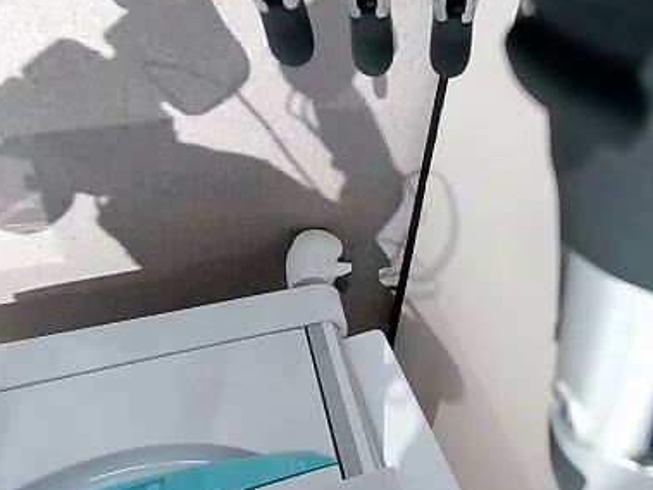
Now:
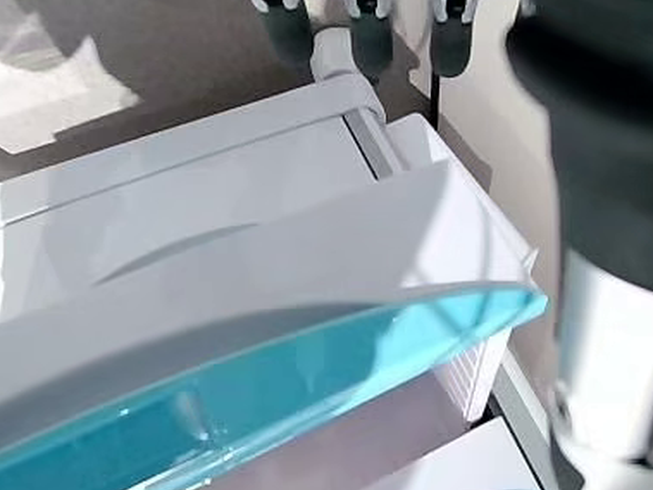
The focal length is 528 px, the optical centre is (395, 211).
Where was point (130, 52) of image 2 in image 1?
[118, 234]
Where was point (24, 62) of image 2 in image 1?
[13, 230]
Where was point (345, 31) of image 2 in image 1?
[324, 233]
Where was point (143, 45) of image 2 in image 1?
[133, 230]
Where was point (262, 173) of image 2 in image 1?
[212, 378]
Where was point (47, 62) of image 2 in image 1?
[34, 231]
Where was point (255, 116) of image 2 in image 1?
[222, 310]
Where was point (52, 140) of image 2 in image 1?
[12, 300]
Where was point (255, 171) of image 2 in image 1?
[206, 375]
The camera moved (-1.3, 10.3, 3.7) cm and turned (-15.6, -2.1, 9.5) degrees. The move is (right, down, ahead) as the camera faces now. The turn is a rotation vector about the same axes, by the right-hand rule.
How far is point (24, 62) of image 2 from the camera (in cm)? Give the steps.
In image 1: (13, 230)
Lens distortion: too large to triangulate
Depth: about 70.7 cm
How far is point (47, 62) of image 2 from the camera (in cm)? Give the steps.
In image 1: (34, 231)
Lens distortion: too large to triangulate
Depth: about 71.6 cm
